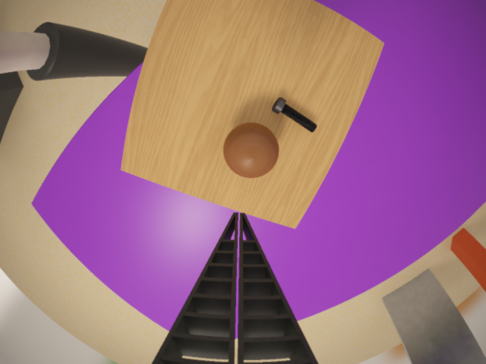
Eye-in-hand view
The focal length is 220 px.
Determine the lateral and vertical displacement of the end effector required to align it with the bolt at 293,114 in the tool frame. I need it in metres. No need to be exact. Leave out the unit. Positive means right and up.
[+0.06, +0.05]
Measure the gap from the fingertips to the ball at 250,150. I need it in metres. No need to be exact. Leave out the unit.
0.09
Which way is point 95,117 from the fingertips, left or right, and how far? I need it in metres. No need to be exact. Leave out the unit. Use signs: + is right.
-0.20
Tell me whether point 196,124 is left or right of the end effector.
left
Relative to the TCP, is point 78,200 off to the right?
No.
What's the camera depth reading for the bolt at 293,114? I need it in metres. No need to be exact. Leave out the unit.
0.22
